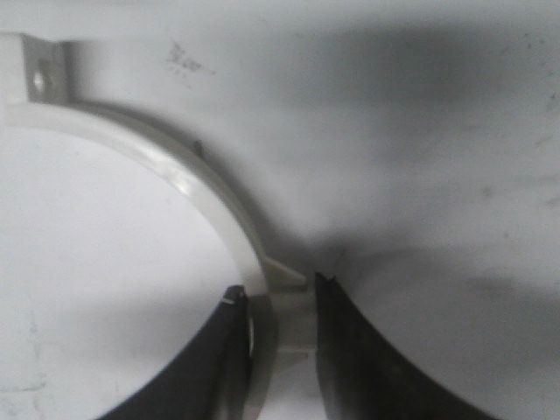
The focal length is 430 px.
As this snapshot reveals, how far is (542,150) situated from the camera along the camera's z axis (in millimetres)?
128

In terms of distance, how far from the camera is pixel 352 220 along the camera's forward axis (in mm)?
131

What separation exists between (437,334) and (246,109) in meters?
0.093

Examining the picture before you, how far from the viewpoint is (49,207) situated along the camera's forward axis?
0.427 ft

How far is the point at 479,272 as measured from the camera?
135mm

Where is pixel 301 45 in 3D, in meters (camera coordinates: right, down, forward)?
(0.007, -0.043, 0.121)

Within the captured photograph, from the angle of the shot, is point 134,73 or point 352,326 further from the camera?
point 134,73

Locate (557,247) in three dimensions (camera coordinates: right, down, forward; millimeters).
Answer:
(86, 15, 134)

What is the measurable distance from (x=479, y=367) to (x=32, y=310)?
144mm

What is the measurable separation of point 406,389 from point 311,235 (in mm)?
68

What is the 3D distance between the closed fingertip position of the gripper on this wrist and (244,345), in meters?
0.023

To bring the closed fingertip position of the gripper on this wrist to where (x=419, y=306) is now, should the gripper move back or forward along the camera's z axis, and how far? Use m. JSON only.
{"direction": "forward", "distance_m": 0.021}

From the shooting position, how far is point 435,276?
5.32 inches

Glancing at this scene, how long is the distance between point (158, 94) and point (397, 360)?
0.303 ft

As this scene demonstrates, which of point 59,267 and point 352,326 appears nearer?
point 352,326

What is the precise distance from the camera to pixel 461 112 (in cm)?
12.5

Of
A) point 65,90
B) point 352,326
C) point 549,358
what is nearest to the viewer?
point 352,326

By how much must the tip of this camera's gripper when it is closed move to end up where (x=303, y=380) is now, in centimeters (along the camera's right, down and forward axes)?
(0.5, 2.7, 2.5)

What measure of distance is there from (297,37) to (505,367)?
0.123 meters

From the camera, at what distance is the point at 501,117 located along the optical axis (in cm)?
12.6

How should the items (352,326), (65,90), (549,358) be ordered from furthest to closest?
(549,358) > (65,90) > (352,326)

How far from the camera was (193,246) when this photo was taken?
13.2 centimetres

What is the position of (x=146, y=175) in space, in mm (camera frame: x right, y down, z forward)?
(-39, -7, 128)

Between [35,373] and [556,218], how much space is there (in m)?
0.171

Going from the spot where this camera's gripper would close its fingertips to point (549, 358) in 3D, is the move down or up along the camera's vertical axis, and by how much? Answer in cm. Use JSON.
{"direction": "down", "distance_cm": 2.0}

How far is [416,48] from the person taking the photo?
0.122m

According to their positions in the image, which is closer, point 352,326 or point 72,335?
point 352,326
